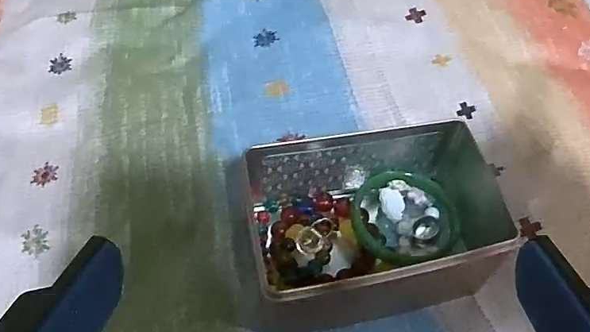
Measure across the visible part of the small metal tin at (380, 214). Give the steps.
Real span ≈ 10.9 cm
Endpoints: (370, 131), (393, 314)
Span in pixels = √((393 − 370)² + (314 − 131)²) = 184 px
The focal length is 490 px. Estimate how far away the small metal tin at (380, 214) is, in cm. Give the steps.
Depth = focal length × real span / span in pixels = 490 × 10.9 / 184 = 29.0 cm
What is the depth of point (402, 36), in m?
0.433
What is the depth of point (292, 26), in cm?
43.6
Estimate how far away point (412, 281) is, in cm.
23.8
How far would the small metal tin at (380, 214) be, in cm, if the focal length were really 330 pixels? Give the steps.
Depth = focal length × real span / span in pixels = 330 × 10.9 / 184 = 19.5 cm
